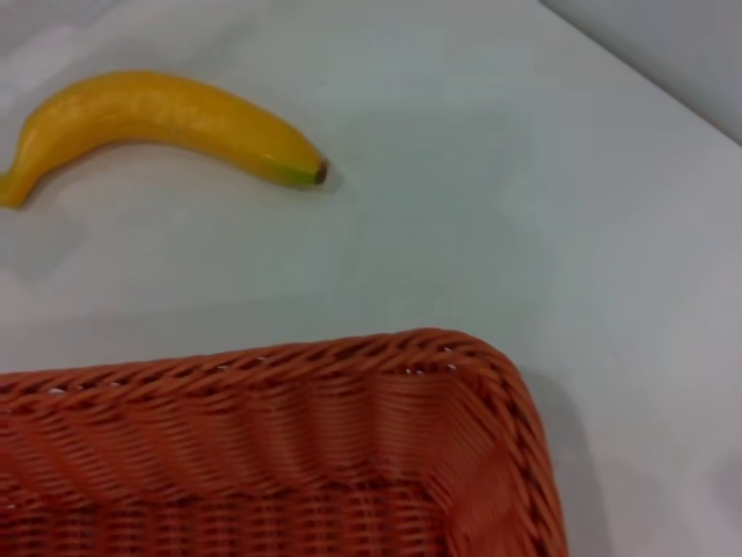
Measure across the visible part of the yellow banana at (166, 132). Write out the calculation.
True size ≈ 14.5 cm
Opposite edges: (18, 143), (290, 124)
Size in pixels = √((290 − 18)² + (143 − 124)²) = 273 px
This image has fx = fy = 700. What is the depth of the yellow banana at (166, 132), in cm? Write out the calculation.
Depth = focal length × true size / size in pixels = 700 × 14.5 / 273 = 37.2 cm
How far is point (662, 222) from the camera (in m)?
0.366
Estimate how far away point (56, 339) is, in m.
0.358
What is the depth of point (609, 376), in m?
0.333
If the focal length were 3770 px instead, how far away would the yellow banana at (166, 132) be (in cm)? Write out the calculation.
Depth = focal length × true size / size in pixels = 3770 × 14.5 / 273 = 200.2 cm
